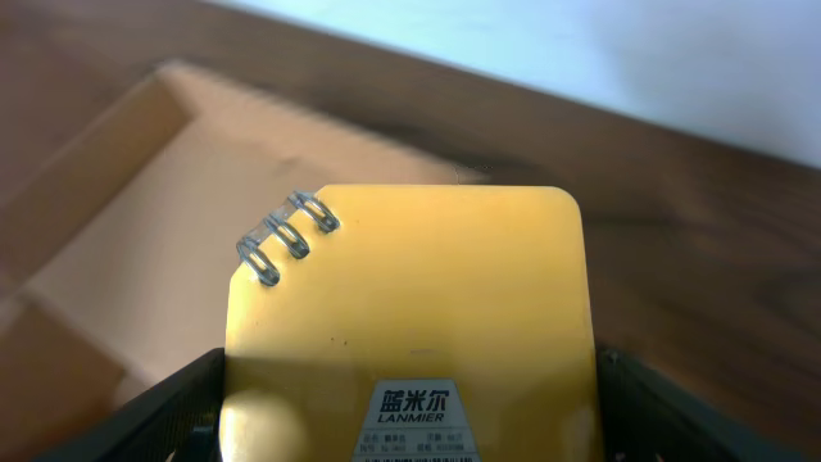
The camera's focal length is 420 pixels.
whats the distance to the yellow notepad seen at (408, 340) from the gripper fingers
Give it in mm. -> 17 millimeters.
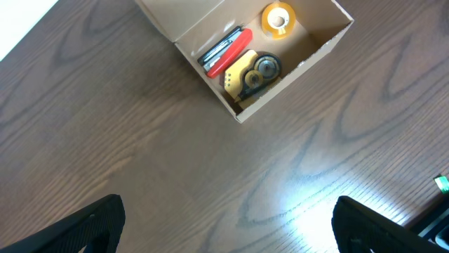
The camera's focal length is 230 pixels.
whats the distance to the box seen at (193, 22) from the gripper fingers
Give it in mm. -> 279 millimeters.
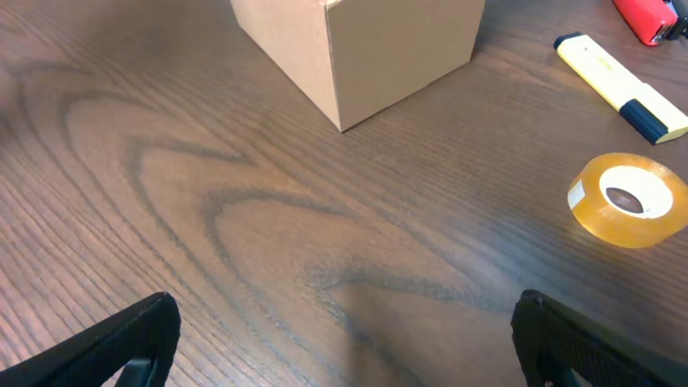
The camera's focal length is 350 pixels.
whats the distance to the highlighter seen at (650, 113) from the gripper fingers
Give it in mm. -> 264 millimeters.
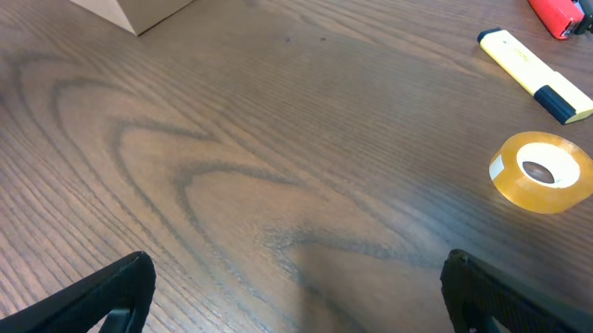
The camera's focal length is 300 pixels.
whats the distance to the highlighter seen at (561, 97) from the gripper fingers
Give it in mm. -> 264 millimeters.
